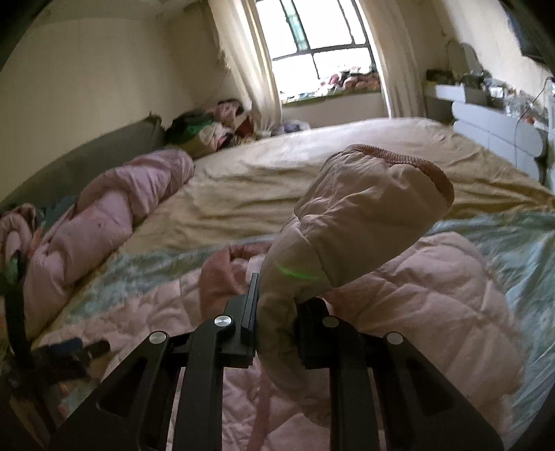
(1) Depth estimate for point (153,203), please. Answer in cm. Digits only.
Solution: 85.1
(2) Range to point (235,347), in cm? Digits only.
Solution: 6.4
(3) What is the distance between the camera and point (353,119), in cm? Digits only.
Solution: 214.0
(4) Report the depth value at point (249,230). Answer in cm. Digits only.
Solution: 48.0
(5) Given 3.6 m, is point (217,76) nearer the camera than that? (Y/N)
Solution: Y
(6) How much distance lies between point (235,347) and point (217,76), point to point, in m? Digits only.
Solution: 2.895
